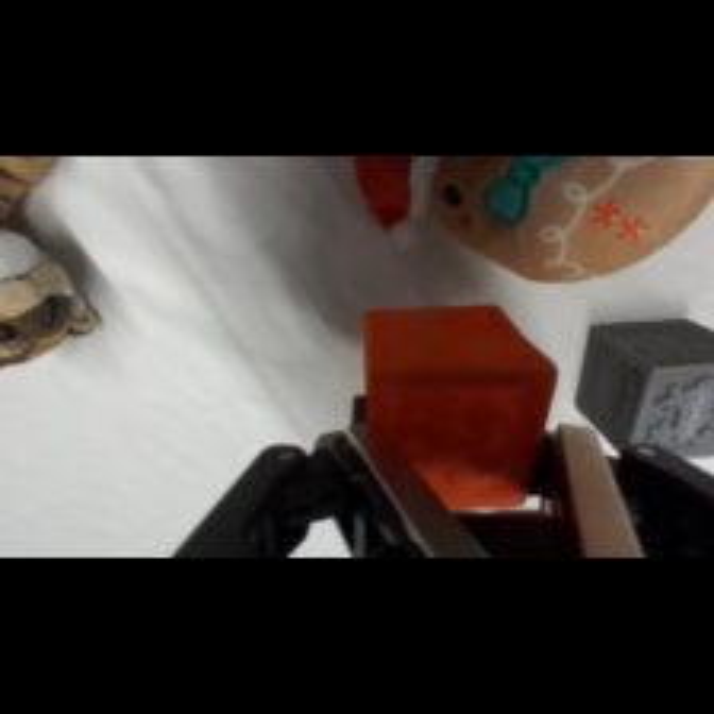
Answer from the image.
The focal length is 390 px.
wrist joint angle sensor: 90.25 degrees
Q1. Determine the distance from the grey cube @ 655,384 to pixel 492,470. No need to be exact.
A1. About 0.12 m.

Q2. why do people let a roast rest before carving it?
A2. resting lets the juices settle back into the meat so it stays moist.

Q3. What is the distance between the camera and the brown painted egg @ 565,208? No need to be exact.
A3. About 0.12 m.

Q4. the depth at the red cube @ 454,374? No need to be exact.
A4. About 0.11 m.

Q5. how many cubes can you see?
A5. two cubes

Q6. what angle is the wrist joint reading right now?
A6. the wrist joint is reading 90.25 degrees.

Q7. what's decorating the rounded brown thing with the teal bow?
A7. white squiggly lines and little red shapes

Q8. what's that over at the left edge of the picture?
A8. it looks like a brown and white animal figure with dark markings.

